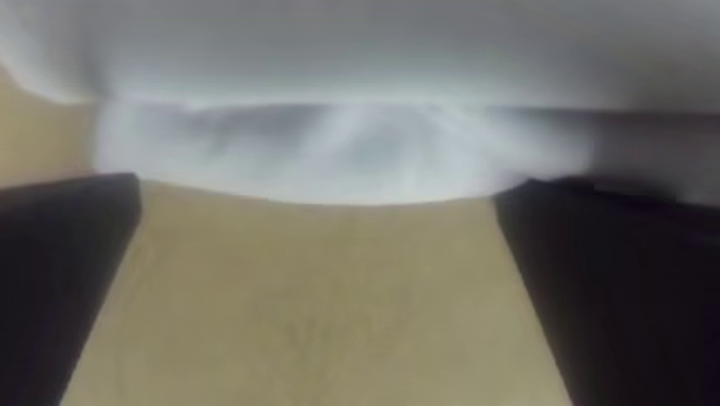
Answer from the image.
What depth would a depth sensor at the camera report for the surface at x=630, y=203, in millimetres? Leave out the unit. 77
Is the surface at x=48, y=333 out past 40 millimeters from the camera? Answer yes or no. yes
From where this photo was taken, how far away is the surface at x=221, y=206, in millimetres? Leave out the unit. 154
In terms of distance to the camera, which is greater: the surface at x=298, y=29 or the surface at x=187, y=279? surface at x=187, y=279
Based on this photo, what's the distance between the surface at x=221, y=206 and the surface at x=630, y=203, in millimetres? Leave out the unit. 108
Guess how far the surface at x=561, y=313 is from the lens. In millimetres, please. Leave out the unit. 91
